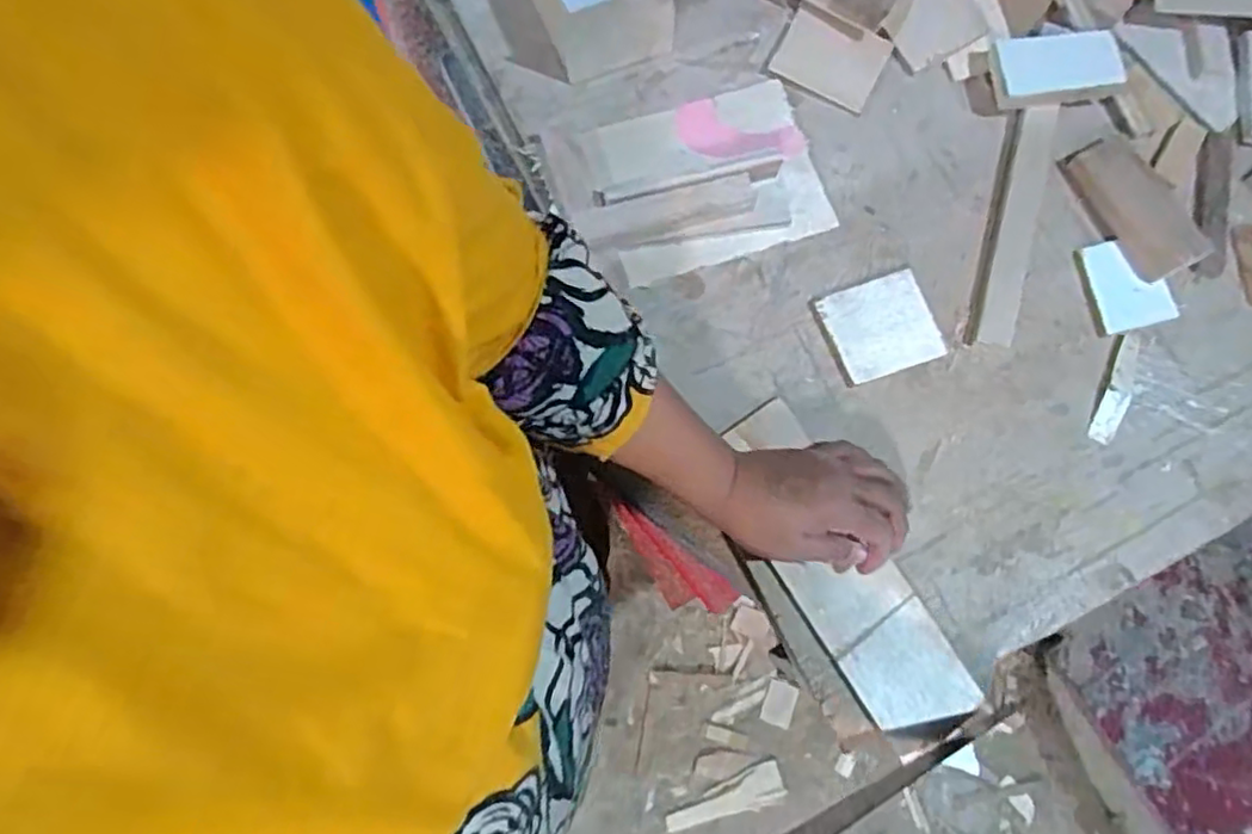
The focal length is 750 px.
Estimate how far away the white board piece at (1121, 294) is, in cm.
60.7
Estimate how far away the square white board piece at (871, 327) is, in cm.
57.6
